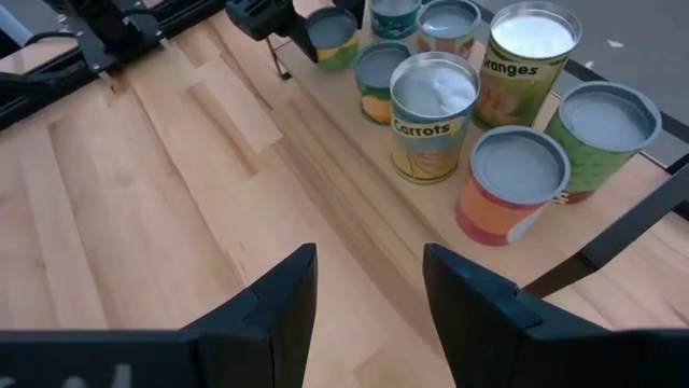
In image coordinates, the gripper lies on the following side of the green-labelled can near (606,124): left.
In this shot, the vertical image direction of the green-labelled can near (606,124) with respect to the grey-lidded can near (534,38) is down.
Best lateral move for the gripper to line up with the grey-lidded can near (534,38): right.
